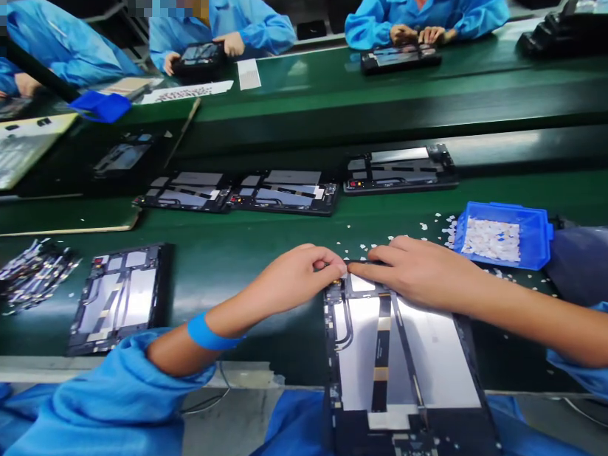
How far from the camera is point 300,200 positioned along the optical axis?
530 mm

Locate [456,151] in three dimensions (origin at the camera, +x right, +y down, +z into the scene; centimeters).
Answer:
(35.6, -23.4, 51.7)

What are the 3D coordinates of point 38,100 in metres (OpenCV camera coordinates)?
(-1.067, -0.679, 1.147)

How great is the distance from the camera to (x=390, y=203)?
48.9 cm

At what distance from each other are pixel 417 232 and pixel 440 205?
97mm

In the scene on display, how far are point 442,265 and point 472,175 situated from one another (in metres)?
0.403

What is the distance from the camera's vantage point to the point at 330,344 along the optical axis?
25.3 cm

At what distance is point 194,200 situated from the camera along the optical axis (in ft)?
1.986

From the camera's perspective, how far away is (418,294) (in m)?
0.216

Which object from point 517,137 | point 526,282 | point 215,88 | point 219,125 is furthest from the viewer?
point 215,88

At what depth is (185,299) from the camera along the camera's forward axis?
0.485 m

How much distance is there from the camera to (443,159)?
0.511m

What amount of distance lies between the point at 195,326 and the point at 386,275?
7.92 inches

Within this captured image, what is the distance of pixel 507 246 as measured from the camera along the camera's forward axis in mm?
382

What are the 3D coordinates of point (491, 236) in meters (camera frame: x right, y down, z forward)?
(0.354, 0.021, 0.399)

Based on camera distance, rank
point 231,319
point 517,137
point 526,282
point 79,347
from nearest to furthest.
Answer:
point 231,319 < point 526,282 < point 79,347 < point 517,137

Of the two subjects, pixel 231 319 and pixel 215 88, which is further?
pixel 215 88

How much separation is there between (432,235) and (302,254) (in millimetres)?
303

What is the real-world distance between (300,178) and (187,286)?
390 mm

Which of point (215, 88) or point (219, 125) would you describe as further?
point (215, 88)

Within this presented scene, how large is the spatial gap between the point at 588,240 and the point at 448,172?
287 mm

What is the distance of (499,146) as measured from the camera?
1.671 feet

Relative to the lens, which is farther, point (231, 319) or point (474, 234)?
point (474, 234)
